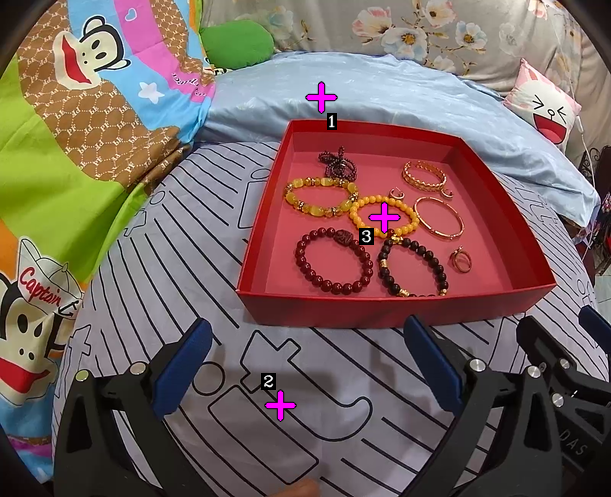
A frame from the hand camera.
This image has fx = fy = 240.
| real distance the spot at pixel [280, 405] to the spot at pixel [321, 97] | 45 centimeters |
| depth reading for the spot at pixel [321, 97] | 37 centimeters |
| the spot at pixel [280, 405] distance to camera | 12 centimeters |
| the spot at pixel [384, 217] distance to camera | 22 centimeters |
